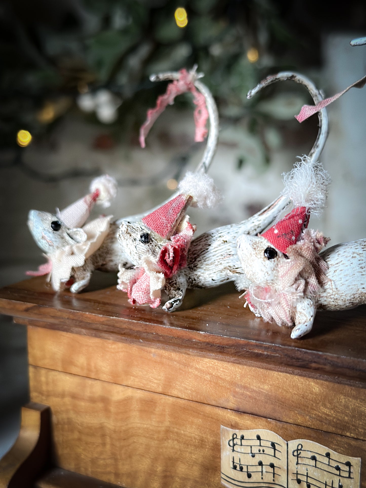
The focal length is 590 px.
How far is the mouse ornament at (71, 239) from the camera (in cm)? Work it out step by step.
Edge pixels: (111, 176), (26, 274)
Real size: about 4.7 cm
Size in pixels = sqrt((111 - 26)^2 + (274 - 176)^2) = 130 px
Distance = focal length * real size / size in pixels = 590 * 4.7 / 130 = 21.3 cm
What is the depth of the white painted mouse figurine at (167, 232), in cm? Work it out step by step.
Edge pixels: (194, 172), (131, 303)
Real size: about 4.8 cm
Size in pixels = sqrt((194 - 131)^2 + (303 - 172)^2) = 145 px
Distance = focal length * real size / size in pixels = 590 * 4.8 / 145 = 19.5 cm
